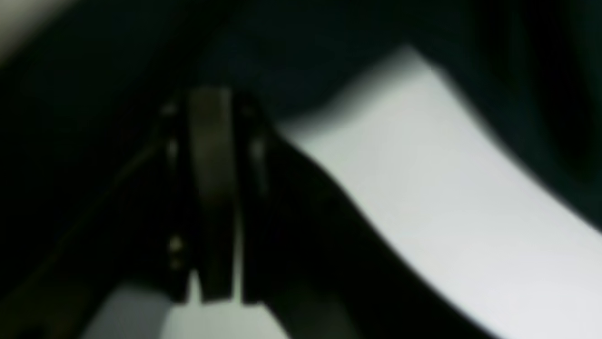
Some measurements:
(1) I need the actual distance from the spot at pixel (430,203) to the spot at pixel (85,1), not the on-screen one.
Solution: I get 14.2 cm.
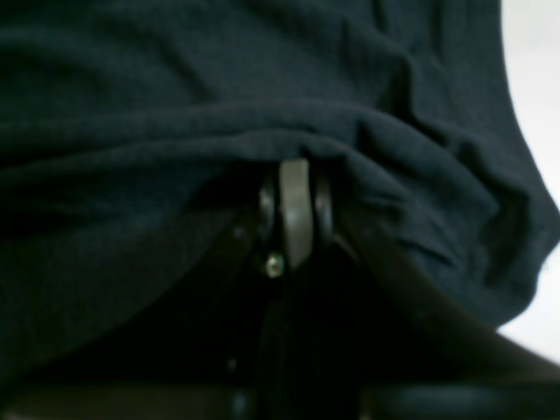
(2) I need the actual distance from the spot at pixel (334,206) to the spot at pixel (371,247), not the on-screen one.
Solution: I get 2.1 cm.
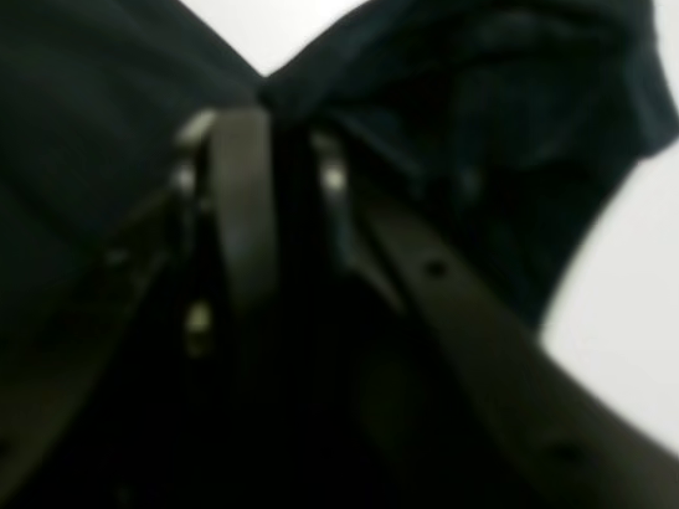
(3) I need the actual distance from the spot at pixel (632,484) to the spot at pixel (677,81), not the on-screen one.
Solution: I get 20.8 cm.
